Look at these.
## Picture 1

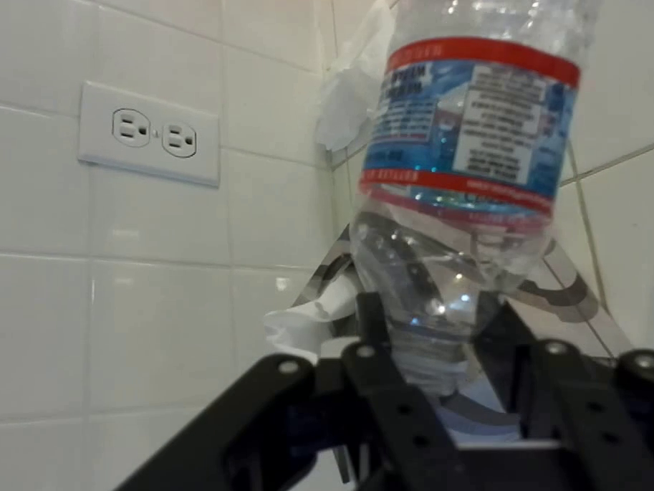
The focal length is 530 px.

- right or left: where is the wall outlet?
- Left.
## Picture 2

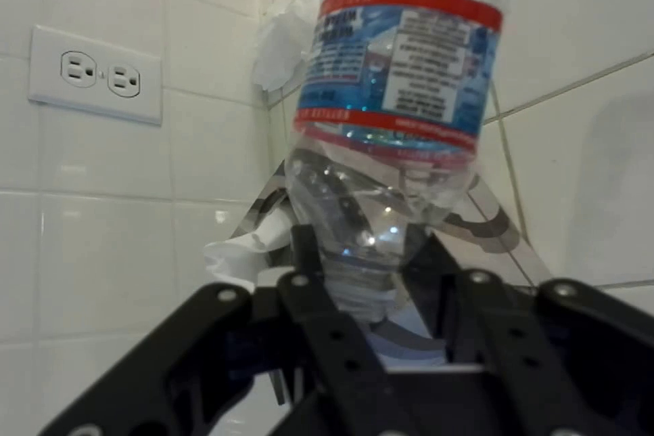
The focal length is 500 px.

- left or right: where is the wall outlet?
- Left.
